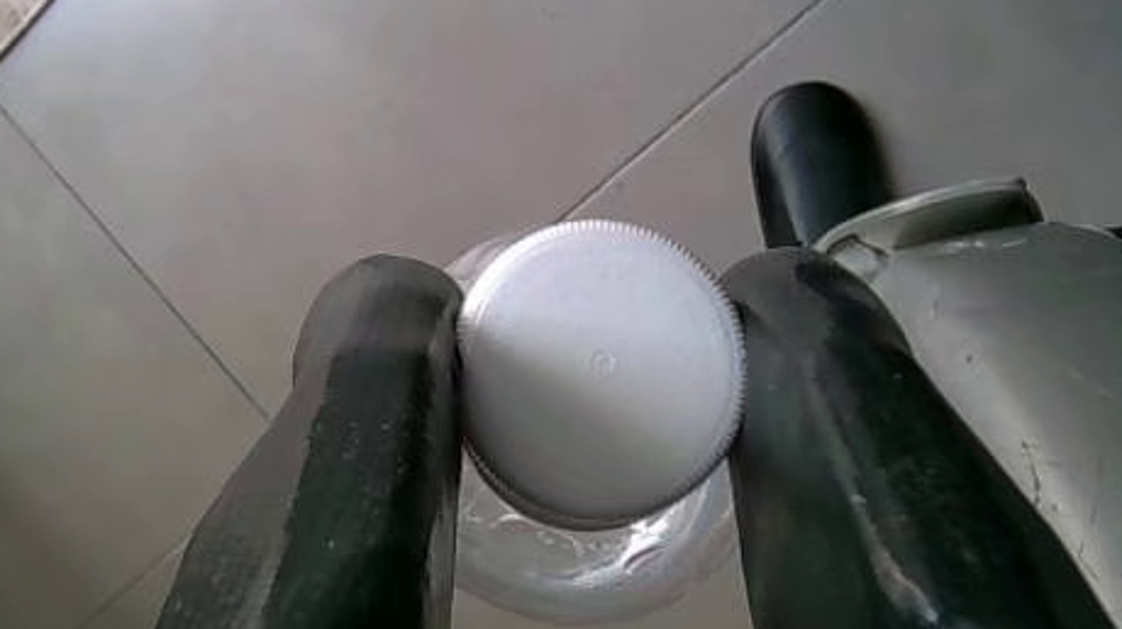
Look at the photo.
<question>Is the white ribbed cap small enough across to fit a 40 mm opening? True or false?</question>
<answer>True.</answer>
<question>Tell me how far into the scene the white ribbed cap sits, measured from the camera. Measure in millimeters.</question>
<answer>87 mm.</answer>
